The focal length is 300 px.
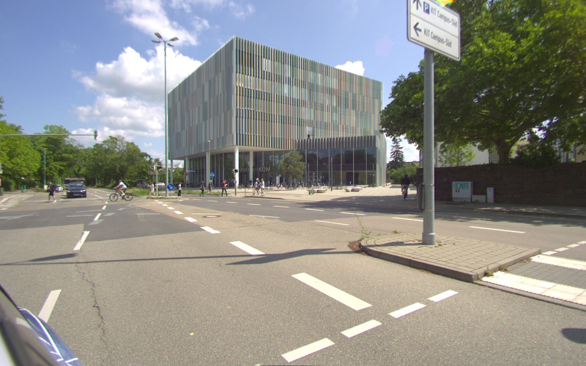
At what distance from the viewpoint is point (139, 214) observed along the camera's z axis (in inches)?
589

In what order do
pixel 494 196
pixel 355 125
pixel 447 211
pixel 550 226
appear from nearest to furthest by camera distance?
pixel 550 226, pixel 447 211, pixel 494 196, pixel 355 125

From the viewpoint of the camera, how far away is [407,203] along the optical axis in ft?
71.3

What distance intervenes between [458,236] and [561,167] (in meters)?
14.0

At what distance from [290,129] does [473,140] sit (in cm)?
4514

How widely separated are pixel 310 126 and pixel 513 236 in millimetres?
62023

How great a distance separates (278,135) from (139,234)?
182 feet

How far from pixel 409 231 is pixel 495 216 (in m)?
7.49

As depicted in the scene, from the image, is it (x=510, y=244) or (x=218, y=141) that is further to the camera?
(x=218, y=141)

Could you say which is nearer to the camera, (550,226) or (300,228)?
(300,228)

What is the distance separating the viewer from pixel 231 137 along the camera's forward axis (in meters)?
57.6

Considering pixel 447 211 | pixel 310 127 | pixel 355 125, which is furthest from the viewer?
pixel 355 125

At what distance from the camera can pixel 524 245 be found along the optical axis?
641 centimetres

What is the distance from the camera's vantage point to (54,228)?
10589 mm

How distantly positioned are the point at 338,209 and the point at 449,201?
8.78m

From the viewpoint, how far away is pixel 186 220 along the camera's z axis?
39.9 ft

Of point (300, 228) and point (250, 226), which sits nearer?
point (300, 228)

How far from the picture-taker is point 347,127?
247 ft

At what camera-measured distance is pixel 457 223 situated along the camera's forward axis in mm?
10476

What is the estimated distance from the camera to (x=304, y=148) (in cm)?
6458

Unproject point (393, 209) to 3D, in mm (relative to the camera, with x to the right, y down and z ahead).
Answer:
(6362, 1595, 18498)

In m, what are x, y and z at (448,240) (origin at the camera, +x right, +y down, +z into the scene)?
(3.35, 1.19, 6.36)

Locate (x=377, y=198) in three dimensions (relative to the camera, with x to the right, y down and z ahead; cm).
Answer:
(805, 143, 2746)
